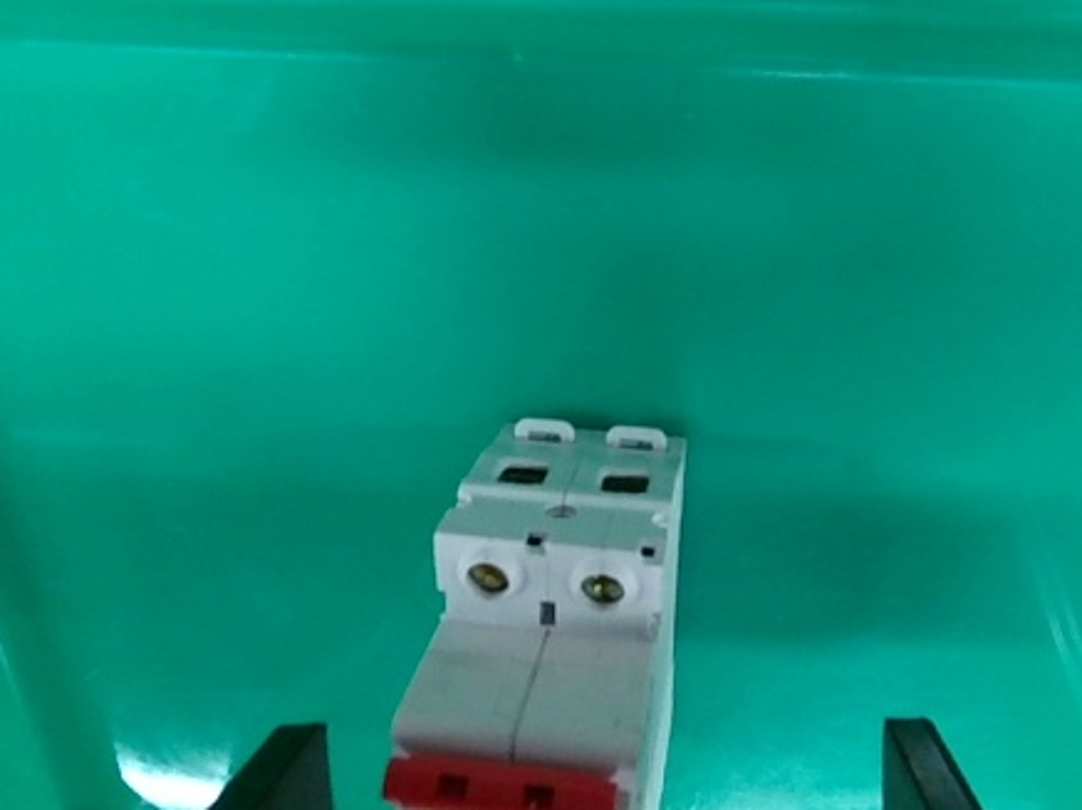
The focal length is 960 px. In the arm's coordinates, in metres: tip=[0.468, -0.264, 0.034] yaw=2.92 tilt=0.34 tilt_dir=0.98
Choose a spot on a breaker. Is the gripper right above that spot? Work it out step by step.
Breaker: pixel (523, 781)
Going straight down, the gripper lands at: (606, 739)
Offset right in the picture: about -0.006 m
Offset up in the picture: about 0.019 m, ignoring height (the point only appears below the landing spot because of the viewpoint)
Picture right, in the arm's axes = (cos(yaw), sin(yaw)) = (cos(2.92), sin(2.92)) = (-0.976, 0.220)
Picture up, in the arm's axes = (-sin(yaw), cos(yaw)) = (-0.220, -0.976)
Move = offset right * picture right + offset up * picture up = -0.006 * (-0.976, 0.220) + 0.019 * (-0.220, -0.976) = (0.002, -0.020) m
Target = tip + move = (0.468, -0.264) + (0.002, -0.020) = (0.470, -0.284) m
Length of the move = sqrt(0.002^2 + (-0.020)^2) = 0.02010 m
Lined up (within 0.02 m)? 0.02010 >= 0.02, so no
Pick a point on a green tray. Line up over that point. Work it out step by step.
Green tray: pixel (1013, 236)
Going straight down, the gripper lands at: (606, 739)
Offset right in the picture: about 0.065 m
Offset up in the picture: about 0.079 m
Picture right, in the arm's axes = (cos(yaw), sin(yaw)) = (cos(2.92), sin(2.92)) = (-0.976, 0.220)
Picture up, in the arm's axes = (-sin(yaw), cos(yaw)) = (-0.220, -0.976)
Move = offset right * picture right + offset up * picture up = 0.065 * (-0.976, 0.220) + 0.079 * (-0.220, -0.976) = (-0.081, -0.063) m
Target = tip + move = (0.468, -0.264) + (-0.081, -0.063) = (0.387, -0.327) m
Length of the move = sqrt((-0.081)^2 + (-0.063)^2) = 0.103 m
Lined up before the move (within 0.02 m)? 0.103 >= 0.02, so no
